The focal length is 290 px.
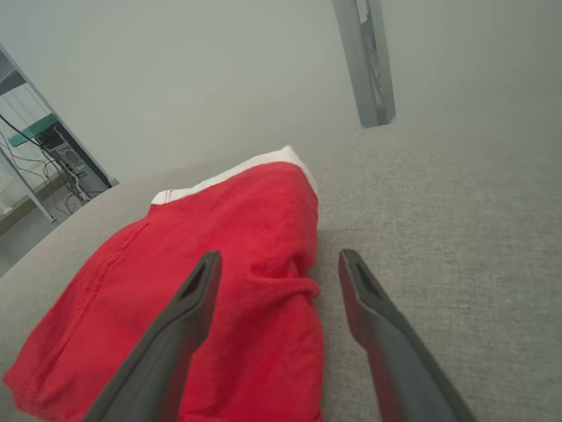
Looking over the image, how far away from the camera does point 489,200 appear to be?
179 millimetres

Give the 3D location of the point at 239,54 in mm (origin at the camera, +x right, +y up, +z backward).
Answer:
(-88, 325, -628)

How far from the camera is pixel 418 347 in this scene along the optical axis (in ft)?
0.219

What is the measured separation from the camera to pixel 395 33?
51.6cm

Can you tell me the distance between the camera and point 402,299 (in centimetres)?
14.6

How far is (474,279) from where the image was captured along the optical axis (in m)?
0.141

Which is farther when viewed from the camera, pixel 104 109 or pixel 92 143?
pixel 92 143

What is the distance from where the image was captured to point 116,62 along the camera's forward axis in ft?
2.471

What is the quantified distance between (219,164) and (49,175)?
1.907 metres

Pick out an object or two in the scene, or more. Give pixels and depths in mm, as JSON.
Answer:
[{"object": "garment", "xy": [230, 257], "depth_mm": 132}]

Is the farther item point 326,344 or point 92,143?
point 92,143

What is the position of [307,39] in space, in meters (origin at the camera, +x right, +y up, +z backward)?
(0.048, 0.318, -0.563)

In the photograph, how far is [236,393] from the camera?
4.65 inches

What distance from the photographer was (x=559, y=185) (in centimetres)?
16.9

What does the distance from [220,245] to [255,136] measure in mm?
637

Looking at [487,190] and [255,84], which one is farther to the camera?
[255,84]

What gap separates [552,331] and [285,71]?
0.612m

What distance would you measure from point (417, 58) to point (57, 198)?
6.696 feet
